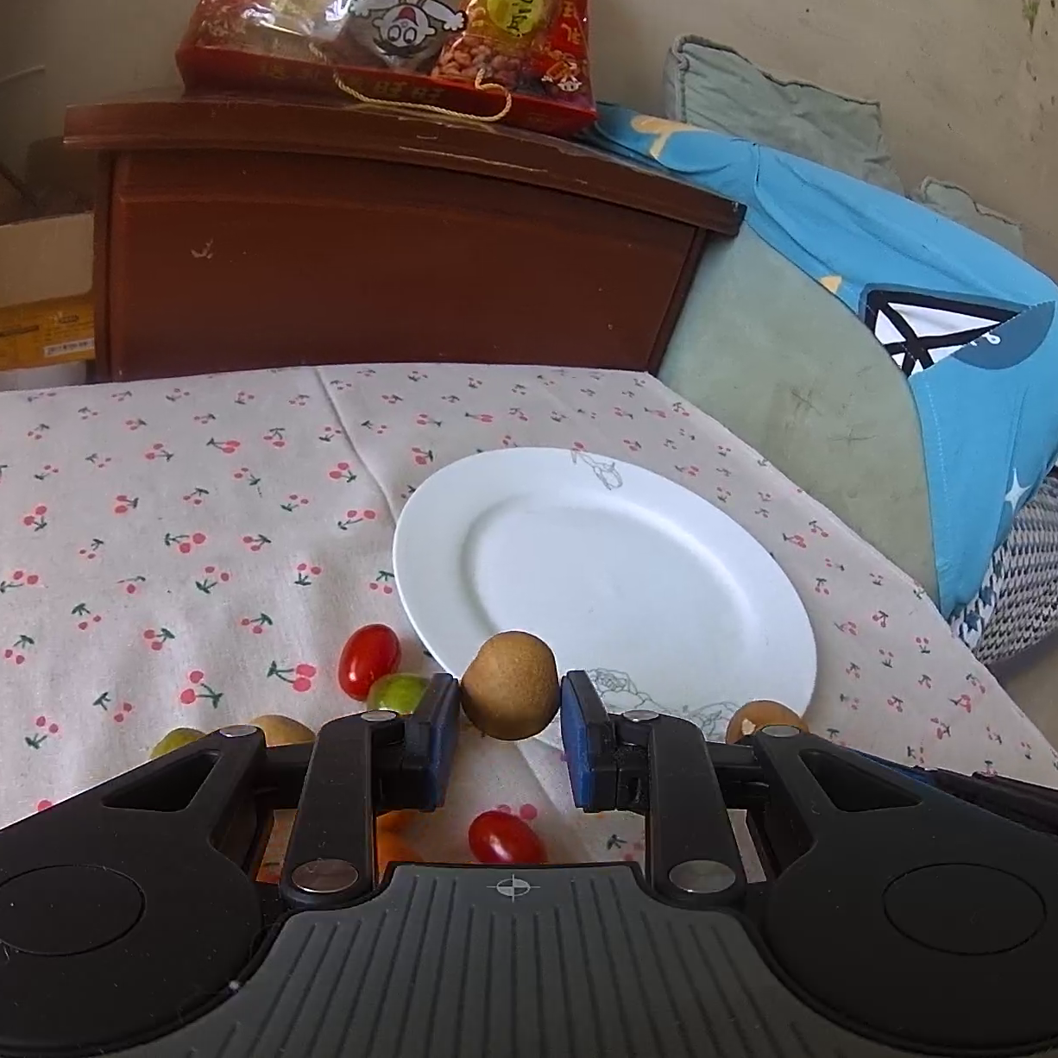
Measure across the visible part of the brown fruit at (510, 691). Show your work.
True size ≈ 2.6 cm
Opposite edges: (504, 633), (516, 741)
Apparent size = √((516 − 504)² + (741 − 633)²) = 109 px
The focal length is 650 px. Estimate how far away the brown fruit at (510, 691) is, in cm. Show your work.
Distance from the camera = focal length × true size ÷ apparent size = 650 × 2.6 ÷ 109 = 15.5 cm
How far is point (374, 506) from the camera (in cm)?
29.7
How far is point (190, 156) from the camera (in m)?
0.29
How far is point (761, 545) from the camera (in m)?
0.34
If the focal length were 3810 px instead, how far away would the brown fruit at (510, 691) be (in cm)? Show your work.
Distance from the camera = focal length × true size ÷ apparent size = 3810 × 2.6 ÷ 109 = 90.9 cm
